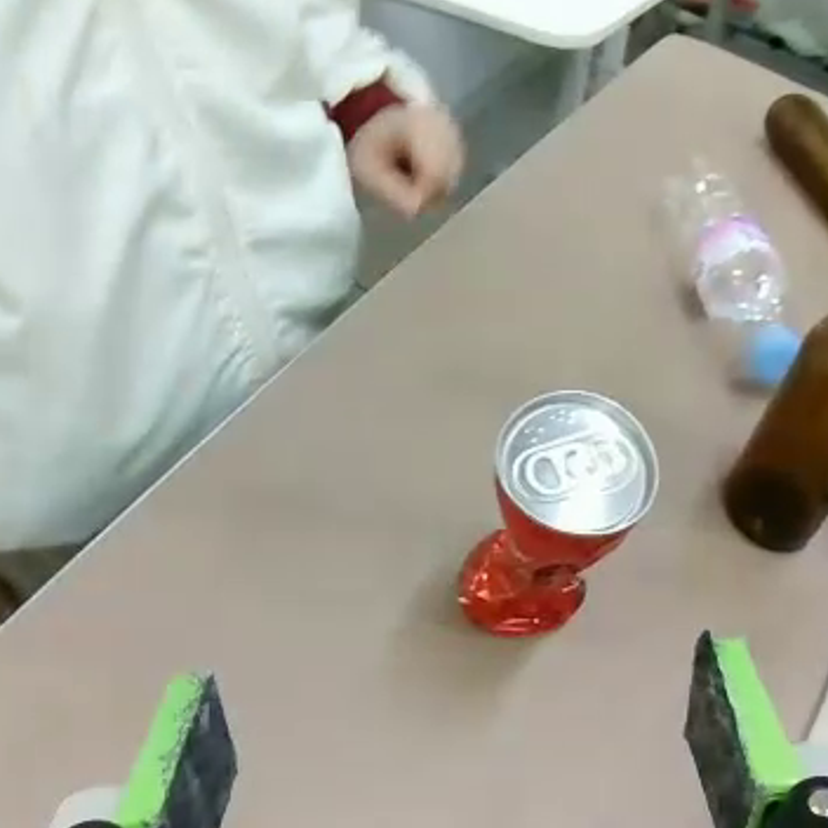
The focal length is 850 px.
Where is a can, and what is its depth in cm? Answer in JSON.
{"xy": [577, 469], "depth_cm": 25.6}
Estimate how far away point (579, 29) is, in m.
0.739
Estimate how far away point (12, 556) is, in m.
0.446
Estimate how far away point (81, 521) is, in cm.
43.9
